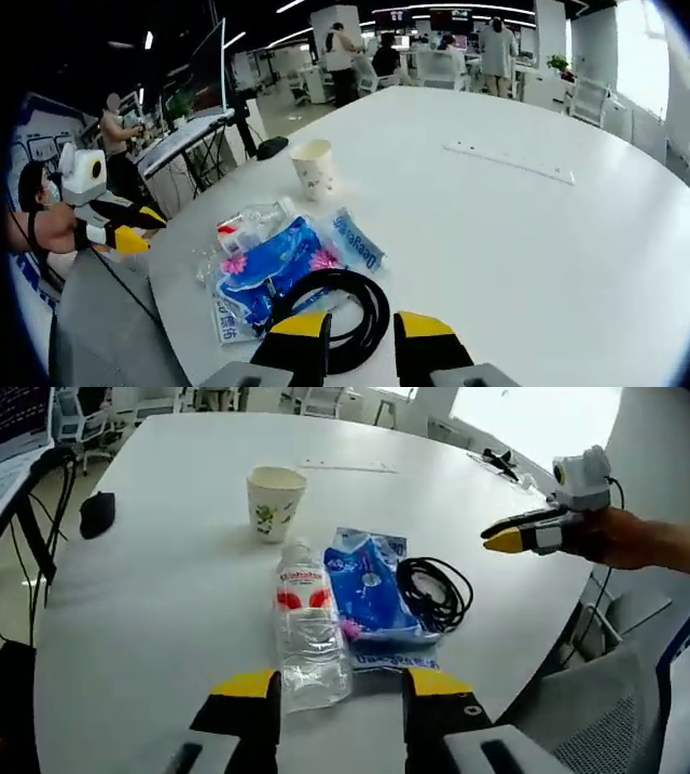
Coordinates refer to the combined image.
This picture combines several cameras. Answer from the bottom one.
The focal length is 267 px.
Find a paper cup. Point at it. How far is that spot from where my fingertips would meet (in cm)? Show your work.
Where the fingertips would meet: pixel (338, 658), depth ≈ 12.4 cm
Paper cup: pixel (274, 501), depth ≈ 29.2 cm
Forward = object depth - fingertip depth = 29.2 - 12.4 = 16.8 cm
Right of the fingertips ≈ -7.5 cm
Down from the fingertips ≈ -11.3 cm
Total distance = √(forward² + right² + down²) = √(16.8² + (-7.5)² + (-11.3)²) = 21.6 cm
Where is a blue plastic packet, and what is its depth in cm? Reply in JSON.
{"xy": [372, 588], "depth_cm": 28.0}
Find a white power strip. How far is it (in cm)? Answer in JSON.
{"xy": [347, 466], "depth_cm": 62.9}
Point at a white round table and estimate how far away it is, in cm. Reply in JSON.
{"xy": [170, 582], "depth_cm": 24.1}
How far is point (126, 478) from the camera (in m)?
0.368
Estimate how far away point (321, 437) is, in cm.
79.3
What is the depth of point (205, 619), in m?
0.225
